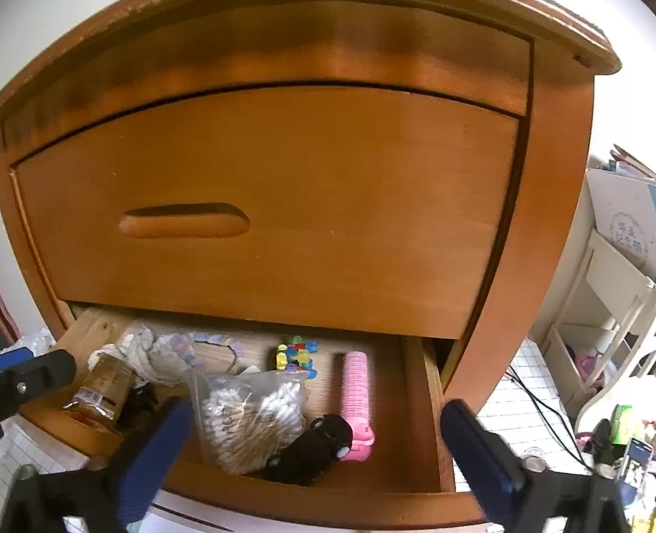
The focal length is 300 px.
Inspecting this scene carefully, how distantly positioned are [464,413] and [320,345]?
22.8 centimetres

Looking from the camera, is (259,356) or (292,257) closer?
(292,257)

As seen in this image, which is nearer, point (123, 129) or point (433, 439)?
point (123, 129)

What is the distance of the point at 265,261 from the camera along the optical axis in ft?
0.568

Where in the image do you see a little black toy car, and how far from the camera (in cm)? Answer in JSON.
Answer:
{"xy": [312, 447], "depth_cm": 17.4}

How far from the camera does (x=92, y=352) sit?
0.233 metres

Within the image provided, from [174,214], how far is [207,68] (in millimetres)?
93

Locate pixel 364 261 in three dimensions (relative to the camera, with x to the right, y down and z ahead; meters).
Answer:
(0.020, -0.003, 0.167)

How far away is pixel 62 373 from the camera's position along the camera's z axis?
0.093 meters

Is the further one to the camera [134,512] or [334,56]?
[334,56]

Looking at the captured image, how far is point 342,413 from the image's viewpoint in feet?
0.718

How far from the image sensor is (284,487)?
104mm

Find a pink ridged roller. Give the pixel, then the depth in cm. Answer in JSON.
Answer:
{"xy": [354, 397], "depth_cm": 23.0}

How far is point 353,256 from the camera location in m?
0.166

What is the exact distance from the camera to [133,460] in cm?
5.8

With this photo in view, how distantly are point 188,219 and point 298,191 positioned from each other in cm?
6.9

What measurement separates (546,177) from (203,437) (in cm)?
26.7

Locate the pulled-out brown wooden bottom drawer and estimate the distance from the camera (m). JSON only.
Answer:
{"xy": [424, 406], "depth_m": 0.195}

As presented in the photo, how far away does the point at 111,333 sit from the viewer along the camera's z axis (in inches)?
11.12

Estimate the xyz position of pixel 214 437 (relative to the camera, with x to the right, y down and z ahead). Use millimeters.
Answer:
(-77, 116, 171)
